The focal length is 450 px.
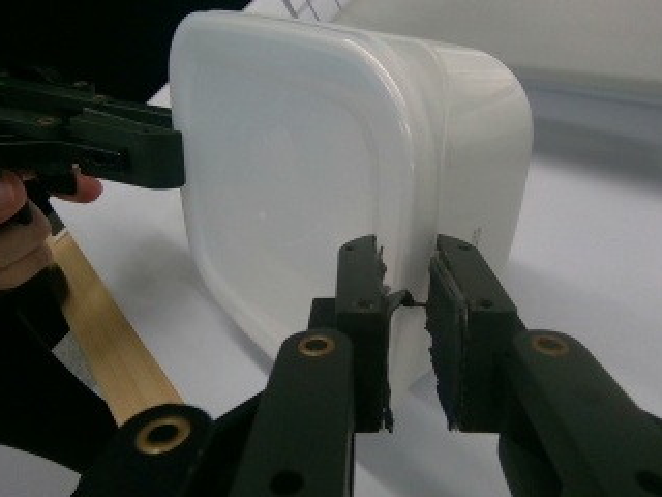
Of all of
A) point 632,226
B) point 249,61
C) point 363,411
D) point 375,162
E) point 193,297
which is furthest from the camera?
point 193,297

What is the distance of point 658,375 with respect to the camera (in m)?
0.14

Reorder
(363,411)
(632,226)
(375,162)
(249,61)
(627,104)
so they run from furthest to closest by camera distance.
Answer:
(627,104), (632,226), (249,61), (375,162), (363,411)

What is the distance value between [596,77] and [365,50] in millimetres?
163

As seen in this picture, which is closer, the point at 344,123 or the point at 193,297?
the point at 344,123

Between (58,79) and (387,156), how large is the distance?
191 mm

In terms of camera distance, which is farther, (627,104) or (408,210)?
(627,104)

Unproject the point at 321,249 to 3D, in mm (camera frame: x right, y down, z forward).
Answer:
(-2, 0, 136)

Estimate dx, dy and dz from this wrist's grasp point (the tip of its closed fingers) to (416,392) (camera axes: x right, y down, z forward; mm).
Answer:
(17, 51, 66)

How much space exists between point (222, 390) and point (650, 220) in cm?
20.5

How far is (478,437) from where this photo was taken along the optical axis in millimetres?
158

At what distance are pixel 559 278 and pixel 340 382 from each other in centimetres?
14.5

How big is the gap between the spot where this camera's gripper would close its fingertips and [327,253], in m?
0.03

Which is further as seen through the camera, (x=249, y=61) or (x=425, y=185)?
(x=249, y=61)

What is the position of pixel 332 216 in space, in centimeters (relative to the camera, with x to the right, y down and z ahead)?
(0.1, -0.9, 12.4)

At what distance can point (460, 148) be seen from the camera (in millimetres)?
101

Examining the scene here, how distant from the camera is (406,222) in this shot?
0.309 ft

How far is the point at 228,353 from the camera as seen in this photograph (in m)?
0.24

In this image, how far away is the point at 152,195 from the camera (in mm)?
365

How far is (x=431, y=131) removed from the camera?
3.58 inches

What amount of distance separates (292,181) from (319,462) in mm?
100

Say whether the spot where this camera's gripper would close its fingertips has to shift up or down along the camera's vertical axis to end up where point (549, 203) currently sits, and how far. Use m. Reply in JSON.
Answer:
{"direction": "up", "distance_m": 0.026}

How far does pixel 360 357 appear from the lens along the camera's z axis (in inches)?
2.92

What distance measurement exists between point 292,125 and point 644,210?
144 millimetres

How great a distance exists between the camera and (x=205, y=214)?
0.633 feet

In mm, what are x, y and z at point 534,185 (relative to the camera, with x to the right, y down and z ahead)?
(95, -29, 201)

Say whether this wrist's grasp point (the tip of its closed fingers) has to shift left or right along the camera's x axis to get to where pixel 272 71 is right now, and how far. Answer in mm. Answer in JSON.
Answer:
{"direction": "left", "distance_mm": 33}
